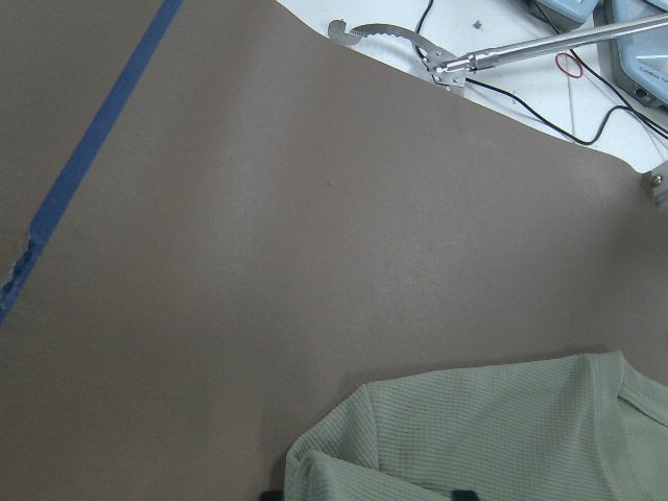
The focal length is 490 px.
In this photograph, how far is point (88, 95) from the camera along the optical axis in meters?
0.251

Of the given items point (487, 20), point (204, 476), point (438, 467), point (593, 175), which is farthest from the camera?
point (487, 20)

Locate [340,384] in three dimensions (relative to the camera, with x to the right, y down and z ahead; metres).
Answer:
(0.003, 0.062, 0.230)

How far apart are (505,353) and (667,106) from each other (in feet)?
1.845

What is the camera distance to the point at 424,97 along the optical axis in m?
0.338

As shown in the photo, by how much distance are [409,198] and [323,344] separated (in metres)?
0.110

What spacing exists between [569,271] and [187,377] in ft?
0.793

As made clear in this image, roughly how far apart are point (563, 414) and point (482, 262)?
9.3cm

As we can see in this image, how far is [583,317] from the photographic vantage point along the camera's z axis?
0.983 feet

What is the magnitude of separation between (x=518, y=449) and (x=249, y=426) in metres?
0.135

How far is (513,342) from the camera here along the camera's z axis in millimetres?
273

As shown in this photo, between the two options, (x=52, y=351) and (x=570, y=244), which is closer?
(x=52, y=351)

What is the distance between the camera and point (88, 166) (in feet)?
0.770

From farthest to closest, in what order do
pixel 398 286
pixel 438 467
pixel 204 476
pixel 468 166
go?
pixel 468 166 → pixel 398 286 → pixel 438 467 → pixel 204 476

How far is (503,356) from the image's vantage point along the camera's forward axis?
0.268m

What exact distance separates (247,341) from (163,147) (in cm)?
11.2

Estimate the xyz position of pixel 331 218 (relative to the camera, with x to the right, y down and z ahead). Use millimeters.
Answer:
(-2, -19, 269)

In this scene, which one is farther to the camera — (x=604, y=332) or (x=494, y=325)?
(x=604, y=332)

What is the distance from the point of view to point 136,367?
0.668ft

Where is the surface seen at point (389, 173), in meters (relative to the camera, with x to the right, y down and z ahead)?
(0.034, -0.049, 0.298)

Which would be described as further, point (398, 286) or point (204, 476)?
point (398, 286)

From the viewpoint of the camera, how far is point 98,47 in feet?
0.873

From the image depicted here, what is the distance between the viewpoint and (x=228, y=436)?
0.204m
